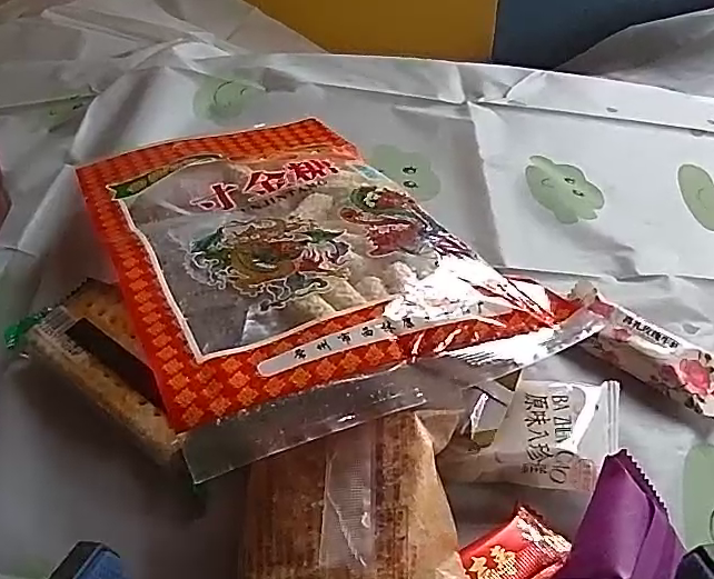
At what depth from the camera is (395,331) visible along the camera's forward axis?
0.203 m

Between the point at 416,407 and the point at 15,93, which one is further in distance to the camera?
the point at 15,93

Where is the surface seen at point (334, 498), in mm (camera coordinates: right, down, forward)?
(-7, 57, 182)

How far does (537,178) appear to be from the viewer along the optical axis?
36.7 centimetres

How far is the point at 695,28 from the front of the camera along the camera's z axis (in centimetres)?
82.4

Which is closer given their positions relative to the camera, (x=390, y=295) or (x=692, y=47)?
(x=390, y=295)

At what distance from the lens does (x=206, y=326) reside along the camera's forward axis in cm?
20.2

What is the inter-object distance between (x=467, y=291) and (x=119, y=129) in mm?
248

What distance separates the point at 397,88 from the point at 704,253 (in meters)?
0.225

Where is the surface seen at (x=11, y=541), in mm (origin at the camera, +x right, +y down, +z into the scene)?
(-115, 80, 192)

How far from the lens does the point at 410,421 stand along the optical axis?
196mm

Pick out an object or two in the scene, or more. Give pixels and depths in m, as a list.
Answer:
- small red packet [514, 560]: 0.180 m
- big orange bag [280, 260]: 0.229 m
- pink bar [658, 355]: 0.252 m
- white packet [542, 432]: 0.215 m

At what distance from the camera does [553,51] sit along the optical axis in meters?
0.934

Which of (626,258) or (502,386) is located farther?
(626,258)

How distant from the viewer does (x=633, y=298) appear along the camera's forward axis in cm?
29.6

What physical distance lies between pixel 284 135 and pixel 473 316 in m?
0.172

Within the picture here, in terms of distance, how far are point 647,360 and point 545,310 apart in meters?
0.057

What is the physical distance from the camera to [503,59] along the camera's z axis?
954 mm
